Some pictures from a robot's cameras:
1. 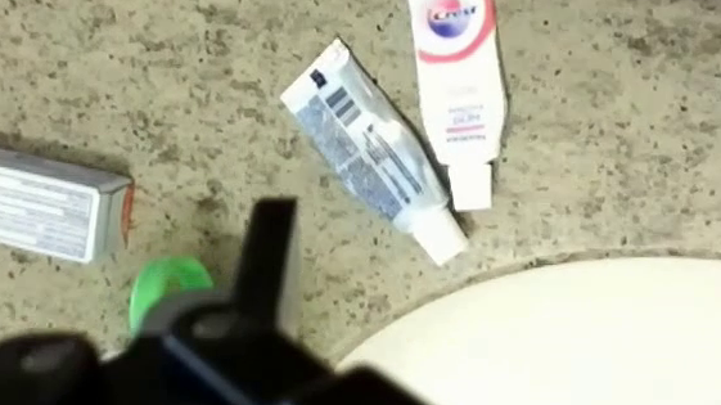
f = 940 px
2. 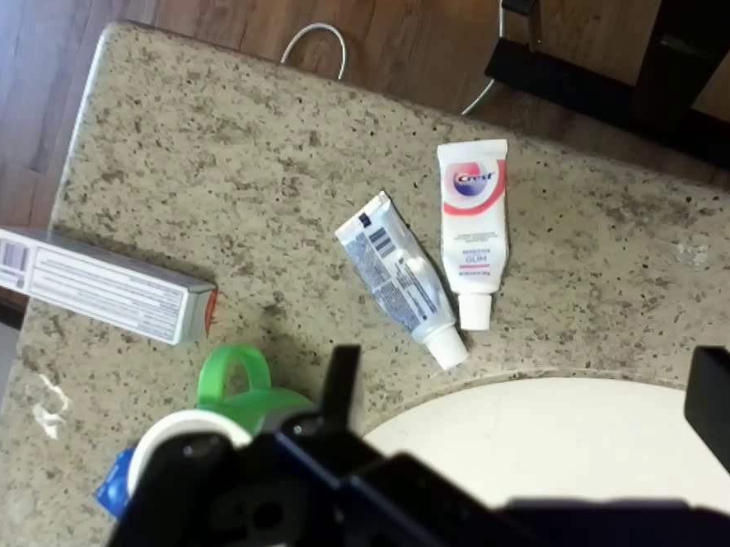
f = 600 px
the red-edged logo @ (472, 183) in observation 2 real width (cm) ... 3.1
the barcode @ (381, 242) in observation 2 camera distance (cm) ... 33.3
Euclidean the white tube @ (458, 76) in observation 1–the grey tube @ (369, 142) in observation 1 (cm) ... 4.7
